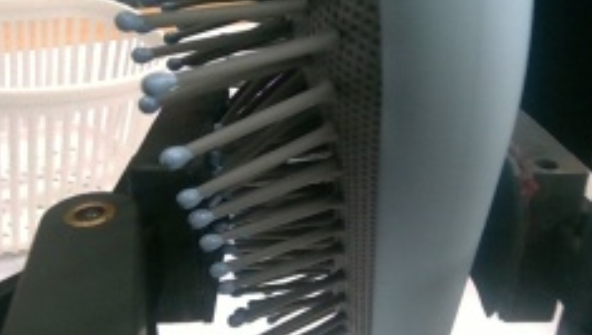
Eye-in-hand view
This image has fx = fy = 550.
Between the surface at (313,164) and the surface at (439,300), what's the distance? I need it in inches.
Estimated: 1.1 inches.
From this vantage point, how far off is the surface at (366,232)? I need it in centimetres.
Approximately 7.8 centimetres.
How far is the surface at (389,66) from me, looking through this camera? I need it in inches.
2.4 inches, roughly.
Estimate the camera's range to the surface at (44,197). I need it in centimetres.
Somewhere near 25.2 centimetres.
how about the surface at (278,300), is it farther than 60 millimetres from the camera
Yes.
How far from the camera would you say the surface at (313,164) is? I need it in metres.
0.080 metres or so.
